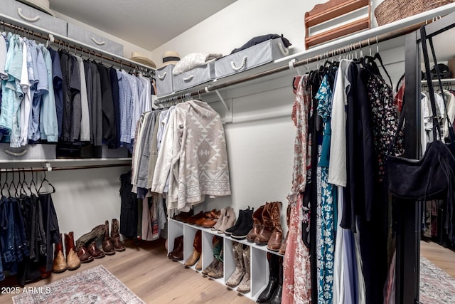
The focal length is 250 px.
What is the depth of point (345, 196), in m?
0.976
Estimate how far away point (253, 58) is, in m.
1.395
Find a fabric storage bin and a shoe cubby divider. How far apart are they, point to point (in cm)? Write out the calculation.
Fabric storage bin: pixel (250, 58), depth: about 140.7 cm
Shoe cubby divider: pixel (188, 240), depth: about 182.2 cm
Difference across the image: about 122.5 cm
Depth difference = 182.2 - 140.7 = 41.5 cm
Straight-line distance = sqrt(difference across the image^2 + depth difference^2) = sqrt(122.5^2 + 41.5^2) = 129.3 cm
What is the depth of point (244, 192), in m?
1.719
